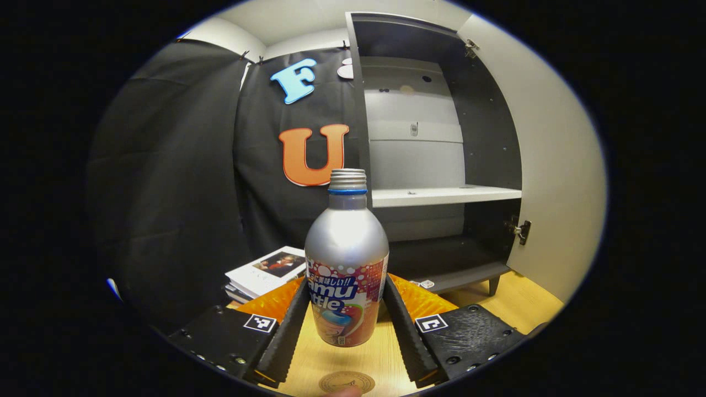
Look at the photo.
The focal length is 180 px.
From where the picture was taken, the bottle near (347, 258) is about 9.2 centimeters away.
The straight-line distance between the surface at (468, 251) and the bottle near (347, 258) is 45.0 centimeters.
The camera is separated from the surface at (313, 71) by 66.6 centimeters.
